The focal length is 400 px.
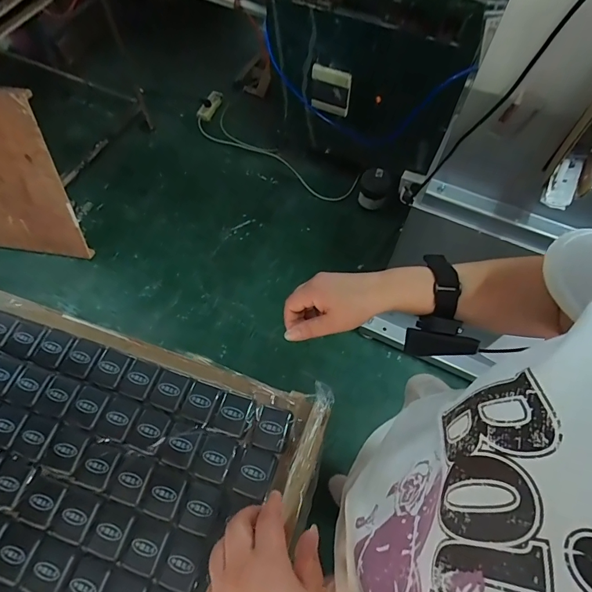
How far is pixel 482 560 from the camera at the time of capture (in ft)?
0.584

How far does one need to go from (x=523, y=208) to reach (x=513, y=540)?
76.5 centimetres

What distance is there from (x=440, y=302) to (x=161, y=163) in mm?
1558

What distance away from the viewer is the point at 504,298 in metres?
0.394

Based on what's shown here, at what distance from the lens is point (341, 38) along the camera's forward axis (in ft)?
3.627

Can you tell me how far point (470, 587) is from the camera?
0.578 feet

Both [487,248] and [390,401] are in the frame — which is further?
[390,401]

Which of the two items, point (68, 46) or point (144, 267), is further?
point (68, 46)

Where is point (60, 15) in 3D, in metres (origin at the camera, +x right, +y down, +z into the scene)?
(-0.970, -1.154, 1.626)

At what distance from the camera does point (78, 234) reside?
4.763 ft

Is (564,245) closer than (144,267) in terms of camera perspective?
Yes

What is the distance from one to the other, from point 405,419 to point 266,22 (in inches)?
51.01

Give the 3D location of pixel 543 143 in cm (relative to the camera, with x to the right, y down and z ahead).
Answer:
(43.5, -26.8, 69.6)

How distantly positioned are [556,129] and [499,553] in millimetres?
728

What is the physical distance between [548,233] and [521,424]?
0.718m

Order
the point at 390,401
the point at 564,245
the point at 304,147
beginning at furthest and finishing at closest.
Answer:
the point at 304,147, the point at 390,401, the point at 564,245

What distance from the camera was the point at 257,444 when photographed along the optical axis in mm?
404

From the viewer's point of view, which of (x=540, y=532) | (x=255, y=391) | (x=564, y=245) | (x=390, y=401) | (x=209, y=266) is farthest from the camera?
(x=209, y=266)

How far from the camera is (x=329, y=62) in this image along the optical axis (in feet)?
4.007

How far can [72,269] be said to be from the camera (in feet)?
4.966

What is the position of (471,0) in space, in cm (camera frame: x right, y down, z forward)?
(40.4, -67.9, 90.9)

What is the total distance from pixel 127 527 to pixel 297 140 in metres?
1.526

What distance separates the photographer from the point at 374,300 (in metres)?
0.410
